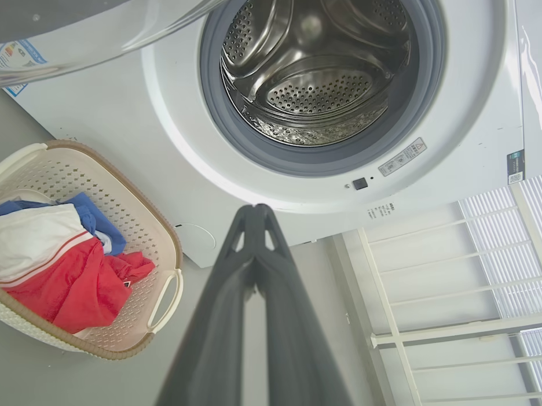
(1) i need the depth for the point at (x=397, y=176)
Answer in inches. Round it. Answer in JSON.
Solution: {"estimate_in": 20}
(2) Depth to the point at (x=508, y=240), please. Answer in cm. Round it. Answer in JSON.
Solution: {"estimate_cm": 156}
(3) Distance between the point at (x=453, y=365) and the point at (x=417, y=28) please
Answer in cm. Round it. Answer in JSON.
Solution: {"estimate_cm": 204}
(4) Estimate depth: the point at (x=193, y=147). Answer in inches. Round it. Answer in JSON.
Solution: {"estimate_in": 20}
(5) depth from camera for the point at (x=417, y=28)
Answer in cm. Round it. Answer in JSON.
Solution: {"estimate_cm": 35}
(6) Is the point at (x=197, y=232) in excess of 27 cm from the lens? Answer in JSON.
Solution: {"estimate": true}
